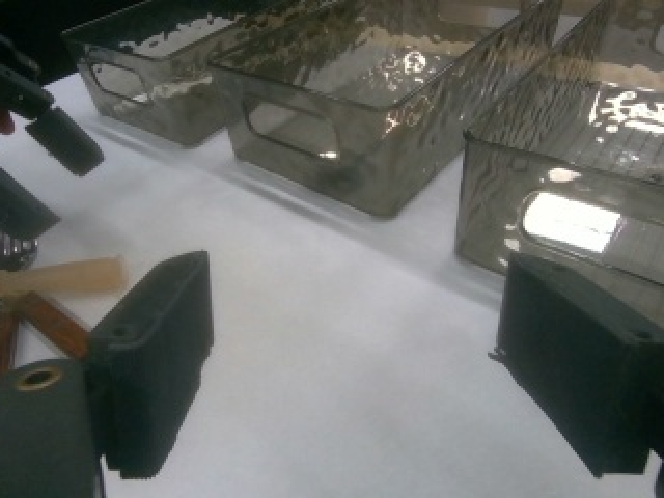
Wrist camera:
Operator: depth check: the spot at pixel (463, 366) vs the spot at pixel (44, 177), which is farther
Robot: the spot at pixel (44, 177)
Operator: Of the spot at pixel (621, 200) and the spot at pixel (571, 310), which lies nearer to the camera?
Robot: the spot at pixel (571, 310)
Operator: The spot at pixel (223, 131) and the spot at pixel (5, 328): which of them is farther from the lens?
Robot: the spot at pixel (223, 131)
